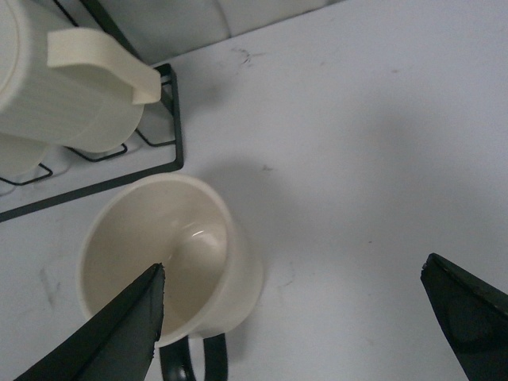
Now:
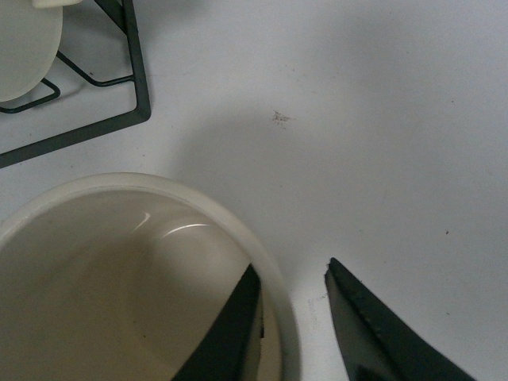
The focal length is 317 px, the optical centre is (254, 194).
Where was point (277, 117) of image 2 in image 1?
[265, 168]
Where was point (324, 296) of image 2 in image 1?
[289, 283]
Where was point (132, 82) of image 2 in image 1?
[174, 145]
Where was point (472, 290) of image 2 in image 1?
[385, 279]
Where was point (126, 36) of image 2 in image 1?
[173, 117]
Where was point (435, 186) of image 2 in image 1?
[363, 212]
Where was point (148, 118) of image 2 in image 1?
[181, 167]
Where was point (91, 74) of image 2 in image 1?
[148, 139]
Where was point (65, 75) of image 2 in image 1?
[131, 140]
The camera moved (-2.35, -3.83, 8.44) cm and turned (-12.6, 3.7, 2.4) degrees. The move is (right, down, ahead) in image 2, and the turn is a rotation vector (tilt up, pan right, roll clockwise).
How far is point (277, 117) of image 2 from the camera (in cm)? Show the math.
Match in image 1: (265, 168)
Lens distortion: small
Corrected for the turn = (265, 168) rotated by (12.6, -3.7, -2.4) degrees = (242, 95)
Parallax in x = 242 - 277 = -35 px
Pixels from centre = 242 - 254 = -12 px
Depth = (focal length · move right - pixels from centre · move ahead) / parallax = (317 · (-2.35) - (-12) · 8.44) / (-35) = (-744.95 - (-101.28)) / (-35) = -643.67 / (-35) = 18.4 cm
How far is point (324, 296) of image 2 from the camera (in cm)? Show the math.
Match in image 1: (289, 283)
Lens distortion: small
Corrected for the turn = (289, 283) rotated by (12.6, -3.7, -2.4) degrees = (270, 210)
Parallax in y = 210 - 296 = -86 px
Pixels from centre = 210 - 194 = 16 px
Depth = (focal length · move down - pixels from centre · move ahead) / parallax = (317 · (-3.83) - 16 · 8.44) / (-86) = (-1214.11 - 135.04) / (-86) = -1349.15 / (-86) = 15.7 cm
